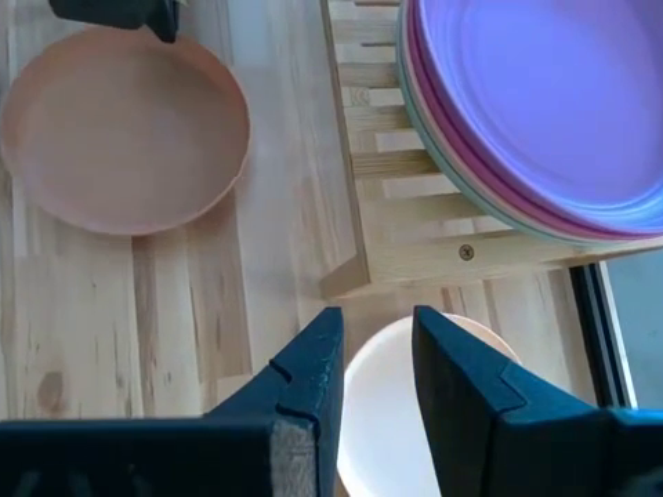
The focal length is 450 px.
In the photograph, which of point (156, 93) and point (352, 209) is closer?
point (352, 209)

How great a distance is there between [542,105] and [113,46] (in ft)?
1.197

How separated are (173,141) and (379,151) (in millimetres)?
229

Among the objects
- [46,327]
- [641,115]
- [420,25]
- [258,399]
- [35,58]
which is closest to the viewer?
[258,399]

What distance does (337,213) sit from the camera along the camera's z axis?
1.360ft

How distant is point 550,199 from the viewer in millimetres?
187

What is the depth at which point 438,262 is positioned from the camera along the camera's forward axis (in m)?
0.242

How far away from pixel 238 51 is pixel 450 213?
289mm

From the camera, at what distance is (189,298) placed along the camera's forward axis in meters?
0.377

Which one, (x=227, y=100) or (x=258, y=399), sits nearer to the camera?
(x=258, y=399)

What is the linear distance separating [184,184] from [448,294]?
0.260 metres

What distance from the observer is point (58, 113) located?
384mm

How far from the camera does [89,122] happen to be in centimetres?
38.8

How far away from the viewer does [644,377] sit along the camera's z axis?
1.418 meters

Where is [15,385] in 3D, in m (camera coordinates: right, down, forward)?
(-0.242, 0.105, 0.342)

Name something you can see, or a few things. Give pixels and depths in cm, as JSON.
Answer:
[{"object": "pale peach plate", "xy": [384, 409], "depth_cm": 38.9}]

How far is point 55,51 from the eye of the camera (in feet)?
1.265

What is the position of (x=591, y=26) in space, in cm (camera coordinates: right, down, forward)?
(14.6, -12.4, 24.6)
